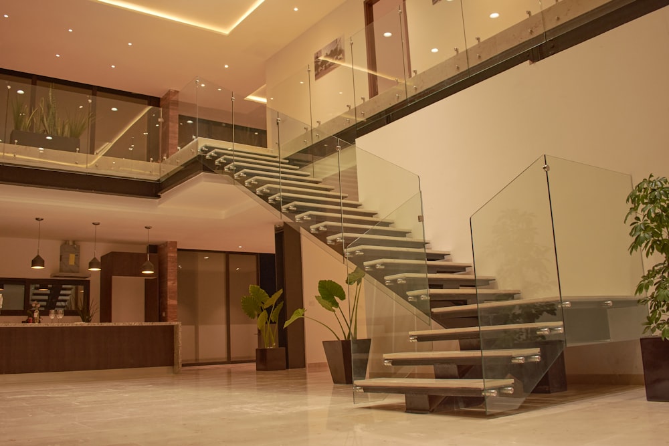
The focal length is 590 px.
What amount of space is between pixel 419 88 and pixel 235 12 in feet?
16.2

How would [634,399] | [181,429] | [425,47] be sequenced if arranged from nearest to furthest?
[181,429] < [634,399] < [425,47]

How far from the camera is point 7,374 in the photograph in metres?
10.0

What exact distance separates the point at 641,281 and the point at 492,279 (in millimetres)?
1165

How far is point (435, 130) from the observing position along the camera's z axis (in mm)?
7801

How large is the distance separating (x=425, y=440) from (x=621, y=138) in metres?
3.95

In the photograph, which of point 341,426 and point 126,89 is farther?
point 126,89

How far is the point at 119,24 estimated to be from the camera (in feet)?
36.8

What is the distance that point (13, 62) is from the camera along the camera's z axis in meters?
12.7

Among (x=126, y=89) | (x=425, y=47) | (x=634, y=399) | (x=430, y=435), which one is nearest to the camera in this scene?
(x=430, y=435)

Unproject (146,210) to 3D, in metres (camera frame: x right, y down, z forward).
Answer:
(-3.52, -0.23, 10.99)

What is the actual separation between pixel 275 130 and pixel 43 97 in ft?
13.5

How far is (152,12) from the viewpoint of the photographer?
11.2 meters

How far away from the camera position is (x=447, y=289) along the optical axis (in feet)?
18.3

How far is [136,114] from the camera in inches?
413

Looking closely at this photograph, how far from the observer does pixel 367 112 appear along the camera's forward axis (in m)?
8.94

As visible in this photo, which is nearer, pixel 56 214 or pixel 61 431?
pixel 61 431

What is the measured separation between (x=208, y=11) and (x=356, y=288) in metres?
7.43

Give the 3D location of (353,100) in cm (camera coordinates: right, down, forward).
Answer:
(30, -190, 912)

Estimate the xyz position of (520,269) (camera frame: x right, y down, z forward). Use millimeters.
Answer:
(1392, 346, 4398)

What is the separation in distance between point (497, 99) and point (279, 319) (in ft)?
22.5

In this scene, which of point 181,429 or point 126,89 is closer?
point 181,429

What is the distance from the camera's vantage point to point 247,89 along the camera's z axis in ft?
48.5
